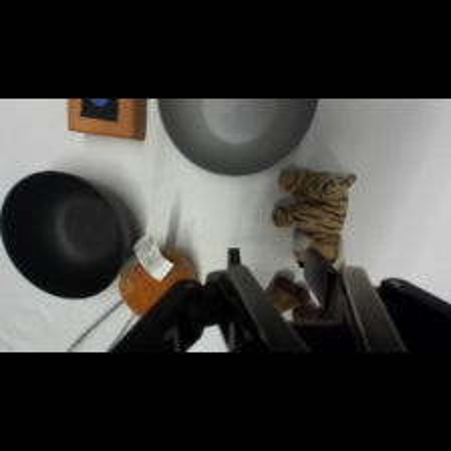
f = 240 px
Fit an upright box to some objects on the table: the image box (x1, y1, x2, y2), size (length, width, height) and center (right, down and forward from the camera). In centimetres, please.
1. tiger plush toy: [272, 171, 356, 264], [10.3, 8.9, 5.1], [10.9, -2.2, 31.8] cm

